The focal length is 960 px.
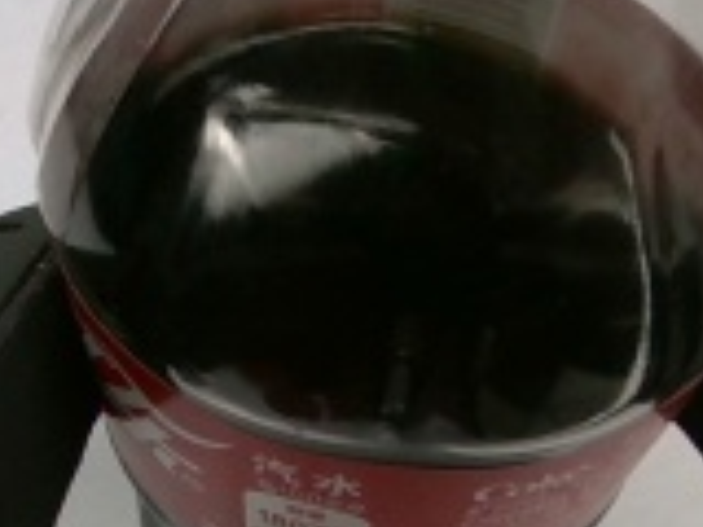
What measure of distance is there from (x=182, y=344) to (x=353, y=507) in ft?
0.062

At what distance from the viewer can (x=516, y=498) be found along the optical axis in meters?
0.076

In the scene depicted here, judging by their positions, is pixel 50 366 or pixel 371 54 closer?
pixel 371 54

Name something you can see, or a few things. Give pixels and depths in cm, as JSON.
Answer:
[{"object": "bottle", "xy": [406, 274], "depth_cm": 6.8}]

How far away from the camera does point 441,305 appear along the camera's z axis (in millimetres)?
69

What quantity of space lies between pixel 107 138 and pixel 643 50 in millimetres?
41

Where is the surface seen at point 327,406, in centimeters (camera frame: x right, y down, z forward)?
(-0.2, 1.0, 7.0)

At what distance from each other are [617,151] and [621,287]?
0.033 ft

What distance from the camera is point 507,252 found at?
0.069m

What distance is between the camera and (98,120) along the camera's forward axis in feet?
0.244

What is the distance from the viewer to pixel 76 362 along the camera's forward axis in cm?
9.5

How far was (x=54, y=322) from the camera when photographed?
8.9cm

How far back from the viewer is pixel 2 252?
3.59 inches

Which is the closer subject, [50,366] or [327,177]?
[327,177]

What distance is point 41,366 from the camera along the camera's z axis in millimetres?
86

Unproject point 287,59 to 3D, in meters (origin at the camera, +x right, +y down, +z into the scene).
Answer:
(-0.005, -0.015, 0.069)
